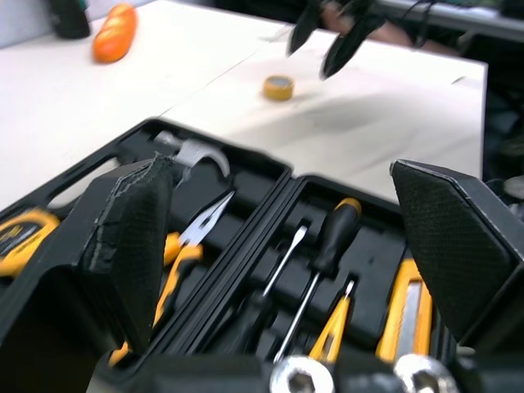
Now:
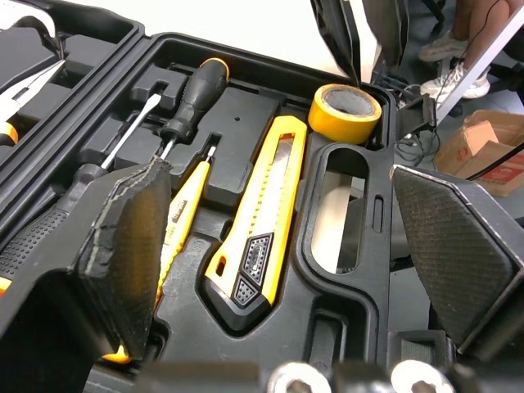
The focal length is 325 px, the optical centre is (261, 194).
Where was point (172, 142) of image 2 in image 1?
[317, 275]
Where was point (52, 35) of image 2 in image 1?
[222, 170]
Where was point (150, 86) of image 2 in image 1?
[297, 223]
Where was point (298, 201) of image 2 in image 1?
[430, 349]
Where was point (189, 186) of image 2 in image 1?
[334, 320]
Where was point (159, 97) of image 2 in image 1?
[303, 232]
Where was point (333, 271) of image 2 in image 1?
out of view
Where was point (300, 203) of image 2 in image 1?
[432, 351]
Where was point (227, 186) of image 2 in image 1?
[367, 326]
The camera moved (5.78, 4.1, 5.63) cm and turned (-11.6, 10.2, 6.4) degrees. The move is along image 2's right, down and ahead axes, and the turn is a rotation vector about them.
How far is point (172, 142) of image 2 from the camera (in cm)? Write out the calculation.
Match in image 1: (317, 275)
Lens distortion: small
Corrected for the turn = (317, 275) rotated by (11.6, -10.2, -6.4) degrees = (262, 204)
Shift in x = 262 - 172 = 90 px
Pixels from centre = 262 - 261 = 1 px
Depth = (focal length * move right - pixels from centre * move ahead) / shift = (325 * 5.78 - 1 * 5.63) / 90 = (1878.5 - 5.63) / 90 = 1872.87 / 90 = 20.8 cm
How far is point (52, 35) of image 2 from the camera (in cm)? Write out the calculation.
Match in image 1: (222, 170)
Lens distortion: small
Corrected for the turn = (222, 170) rotated by (11.6, -10.2, -6.4) degrees = (152, 108)
Shift in x = 152 - 52 = 100 px
Pixels from centre = 152 - 261 = -109 px
Depth = (focal length * move right - pixels from centre * move ahead) / shift = (325 * 5.78 - (-109) * 5.63) / 100 = (1878.5 - (-613.67)) / 100 = 2492.17 / 100 = 24.9 cm
